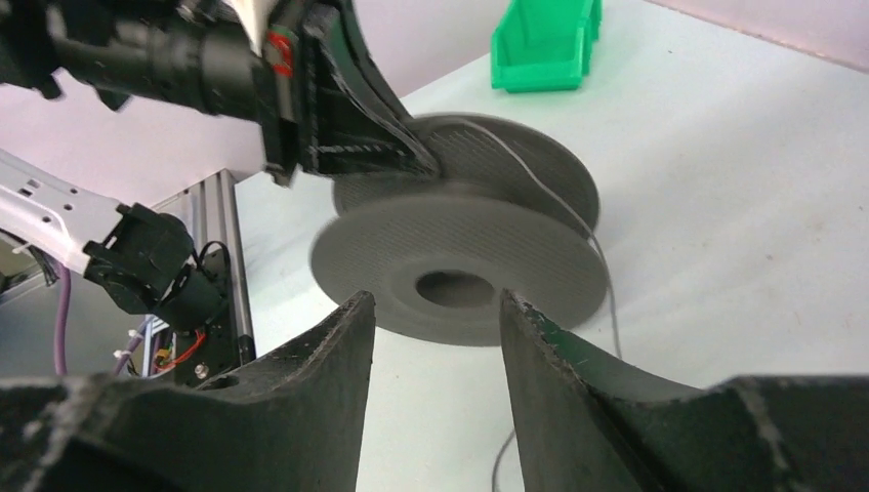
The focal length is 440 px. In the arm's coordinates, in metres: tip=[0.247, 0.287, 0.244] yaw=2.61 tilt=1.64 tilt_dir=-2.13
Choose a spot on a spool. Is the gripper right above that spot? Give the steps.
Spool: at (429, 243)
Going straight down, the gripper lands at: (529, 485)
Error right in the picture ≈ -0.021 m
Error up in the picture ≈ 0.084 m
Picture right, in the arm's axes = (cos(yaw), sin(yaw)) = (cos(2.61), sin(2.61)) = (-0.862, 0.507)
Picture up, in the arm's axes = (-sin(yaw), cos(yaw)) = (-0.507, -0.862)
Move = error right · picture right + error up · picture up = -0.021 · (-0.862, 0.507) + 0.084 · (-0.507, -0.862) = (-0.024, -0.083) m
New position = tip + move = (0.247, 0.287) + (-0.024, -0.083) = (0.223, 0.204) m
Distance to move = √((-0.024)² + (-0.083)²) = 0.086 m
Lined up (within 0.02 m)? 0.086 ≥ 0.02, so no
